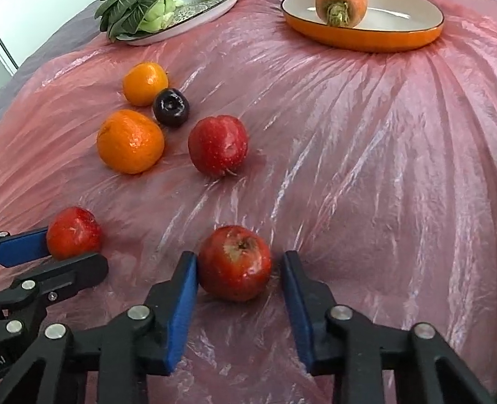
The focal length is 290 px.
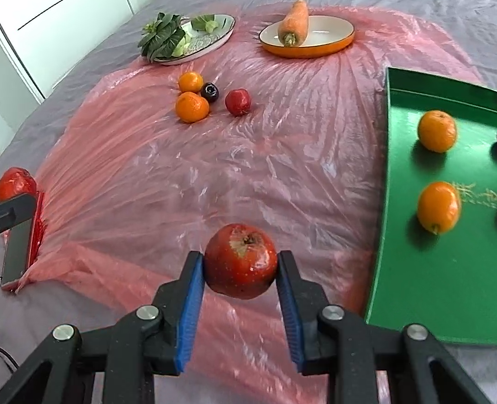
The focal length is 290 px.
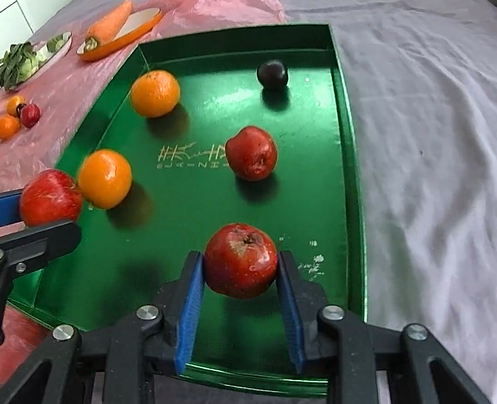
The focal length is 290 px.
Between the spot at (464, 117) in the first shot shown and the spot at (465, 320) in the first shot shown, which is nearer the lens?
spot at (465, 320) in the first shot shown
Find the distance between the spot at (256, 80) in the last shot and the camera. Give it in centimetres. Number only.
24.6
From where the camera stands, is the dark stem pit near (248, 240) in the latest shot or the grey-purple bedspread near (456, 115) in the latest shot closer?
dark stem pit
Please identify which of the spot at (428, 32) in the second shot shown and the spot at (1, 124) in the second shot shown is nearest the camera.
spot at (428, 32) in the second shot shown
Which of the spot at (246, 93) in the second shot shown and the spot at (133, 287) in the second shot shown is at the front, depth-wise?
spot at (133, 287) in the second shot shown
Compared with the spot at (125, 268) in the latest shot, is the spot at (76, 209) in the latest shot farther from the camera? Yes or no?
No.
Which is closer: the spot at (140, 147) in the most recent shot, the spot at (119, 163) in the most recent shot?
spot at (119, 163) in the most recent shot
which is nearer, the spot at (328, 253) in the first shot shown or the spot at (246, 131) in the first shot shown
spot at (328, 253) in the first shot shown
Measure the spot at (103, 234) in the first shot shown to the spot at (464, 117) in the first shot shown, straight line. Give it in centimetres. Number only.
22.4
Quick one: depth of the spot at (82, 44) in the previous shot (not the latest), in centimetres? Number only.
95.2
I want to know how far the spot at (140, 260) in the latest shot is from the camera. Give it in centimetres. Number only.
16.8
